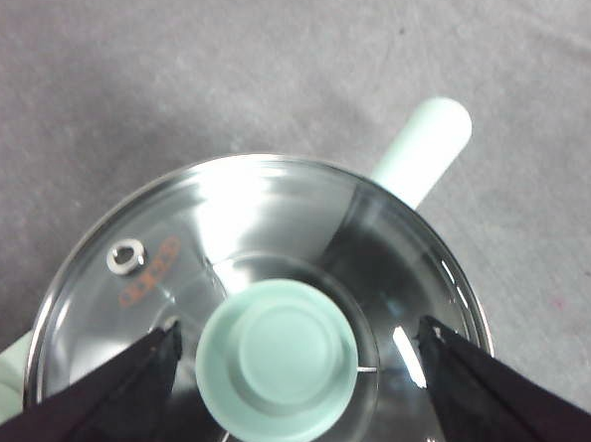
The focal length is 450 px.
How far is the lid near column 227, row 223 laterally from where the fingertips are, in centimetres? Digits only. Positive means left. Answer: 3.0
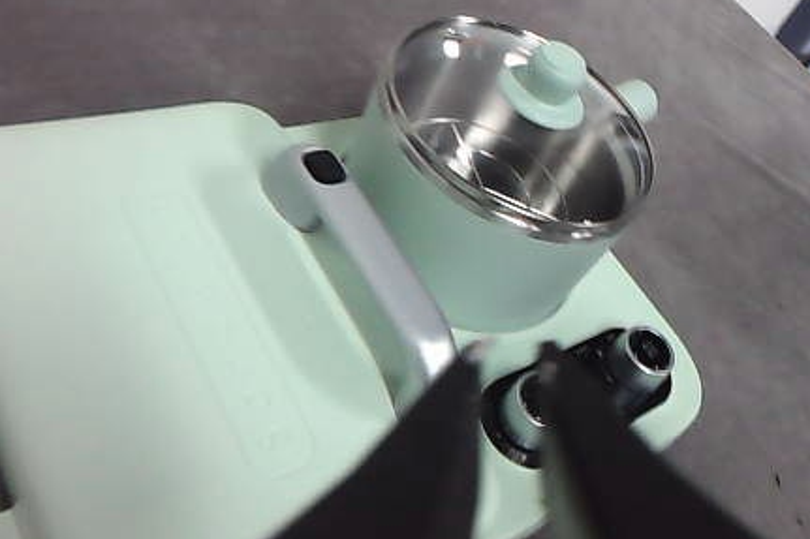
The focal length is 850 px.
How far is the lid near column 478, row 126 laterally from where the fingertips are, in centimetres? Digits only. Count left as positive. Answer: 1.9
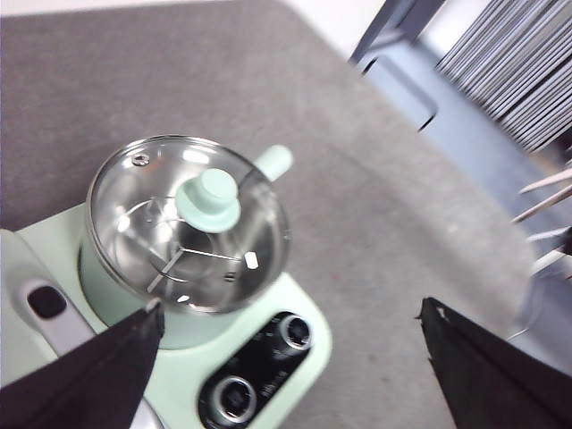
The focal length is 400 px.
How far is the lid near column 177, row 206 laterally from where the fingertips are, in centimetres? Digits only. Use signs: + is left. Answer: 8.3
